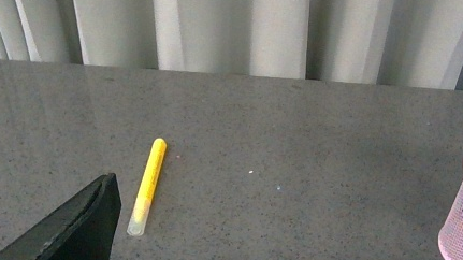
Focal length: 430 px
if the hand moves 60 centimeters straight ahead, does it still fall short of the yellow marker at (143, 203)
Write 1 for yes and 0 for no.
0
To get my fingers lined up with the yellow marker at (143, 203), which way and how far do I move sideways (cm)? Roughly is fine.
11 to the left
